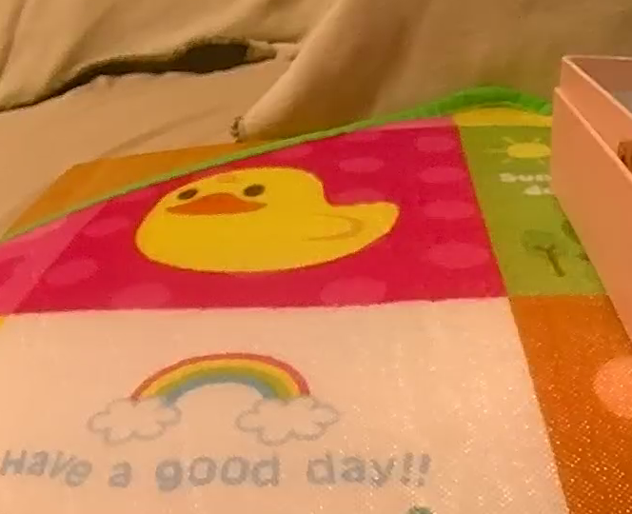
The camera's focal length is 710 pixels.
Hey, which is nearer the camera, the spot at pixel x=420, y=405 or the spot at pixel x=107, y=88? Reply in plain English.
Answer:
The spot at pixel x=420, y=405 is closest.
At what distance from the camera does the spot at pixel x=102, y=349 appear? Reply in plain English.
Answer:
Close to 24.3cm.
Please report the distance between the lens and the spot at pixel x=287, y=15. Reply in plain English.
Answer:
99.1cm, roughly.
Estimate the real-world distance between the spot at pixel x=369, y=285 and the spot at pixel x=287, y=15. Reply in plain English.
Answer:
Around 81.2cm, point to point.
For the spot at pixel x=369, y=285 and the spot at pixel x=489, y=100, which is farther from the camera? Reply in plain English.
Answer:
The farther one is the spot at pixel x=489, y=100.
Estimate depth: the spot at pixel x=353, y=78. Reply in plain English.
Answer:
Somewhere near 44.7cm.
